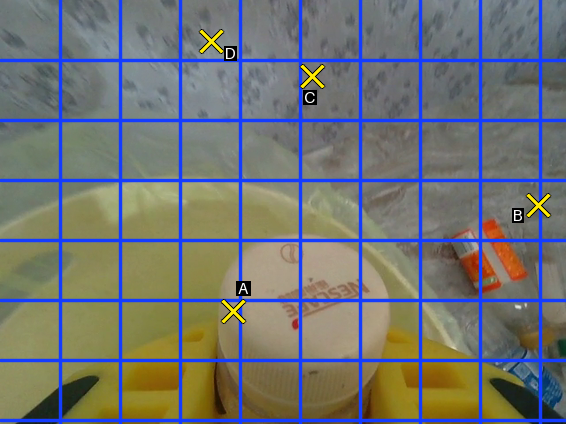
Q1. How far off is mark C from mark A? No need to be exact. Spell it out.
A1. Fifteen inches.

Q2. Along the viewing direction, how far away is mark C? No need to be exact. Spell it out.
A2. Sixteen inches.

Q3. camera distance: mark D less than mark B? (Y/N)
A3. Y.

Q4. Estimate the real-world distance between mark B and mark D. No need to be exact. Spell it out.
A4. Nineteen inches.

